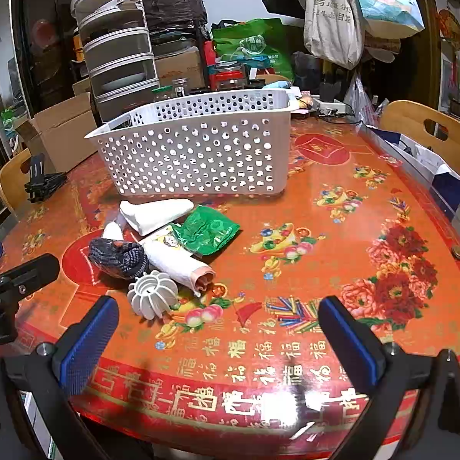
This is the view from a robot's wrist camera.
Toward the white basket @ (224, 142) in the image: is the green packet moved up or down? Up.
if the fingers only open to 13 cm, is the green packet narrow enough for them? Yes.
